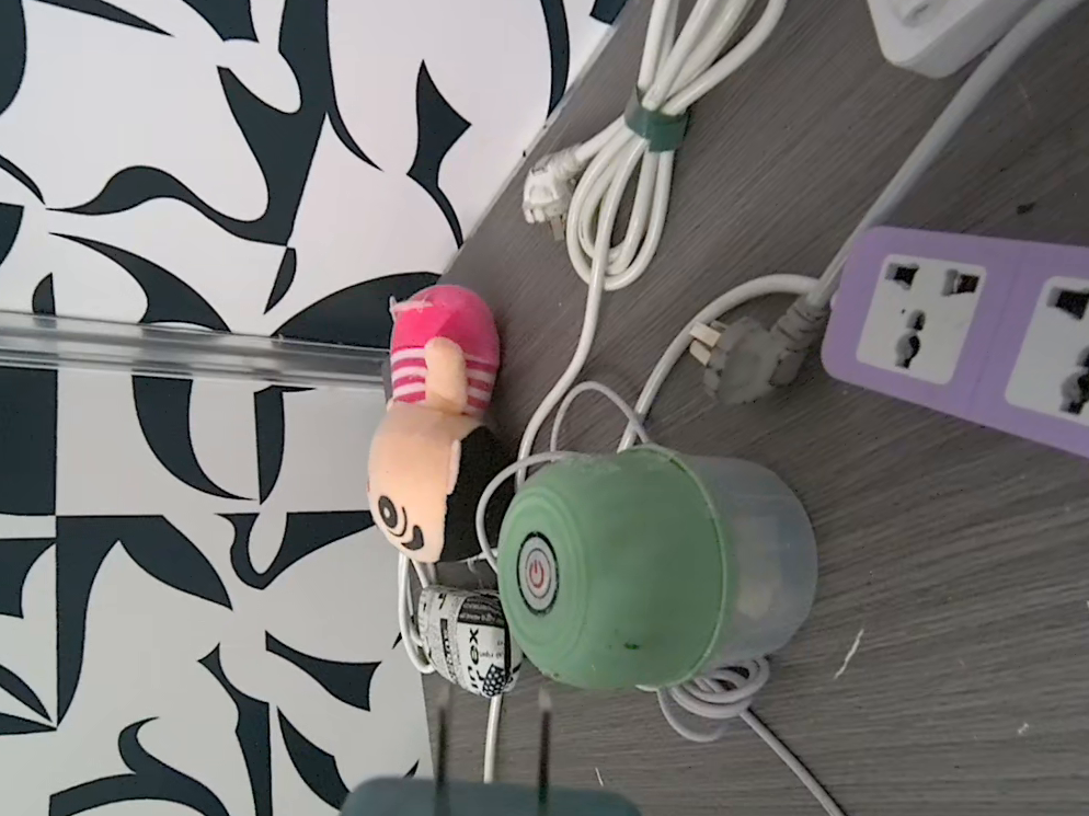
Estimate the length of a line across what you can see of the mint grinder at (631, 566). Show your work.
Physical size ≈ 12.8 cm
Edge pixels: (496, 566), (817, 566)
Size in pixels = 817 - 496 = 321 px
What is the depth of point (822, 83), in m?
0.30
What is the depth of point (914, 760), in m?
0.27
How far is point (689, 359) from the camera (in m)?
0.37
